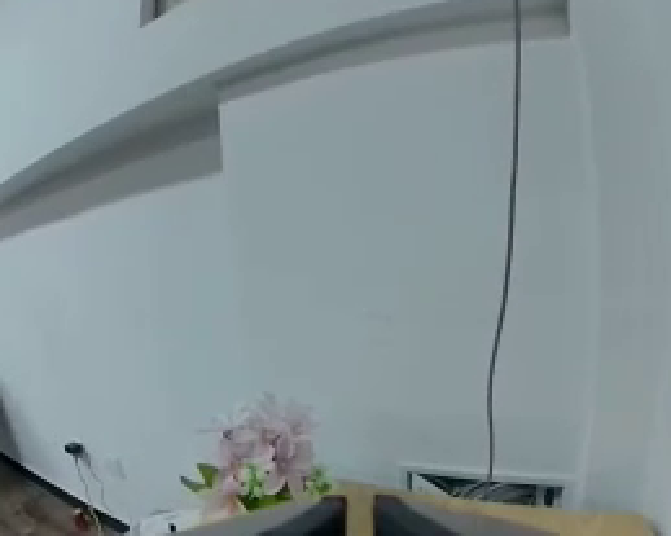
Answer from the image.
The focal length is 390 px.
Estimate the distance between the camera and the point at (522, 141). Answer: 554mm.
How far apart are the point at (221, 99) and the point at (522, 141) in real space, point to point? Answer: 588mm.
Which one is closer up, the point at (115, 242) or the point at (185, 99)? Answer: The point at (185, 99).
Okay, the point at (558, 260) versus the point at (358, 356): which one's closer to the camera? Answer: The point at (558, 260).
between the point at (221, 99) and the point at (260, 485) which is further from camera Answer: The point at (221, 99).
Estimate how far the point at (358, 356) lies from the point at (558, 260) in the physical scene. Answer: 380mm.
Estimate, in the real 3D scene, the distance from the point at (260, 485) to the point at (185, 99). Answer: 800mm.
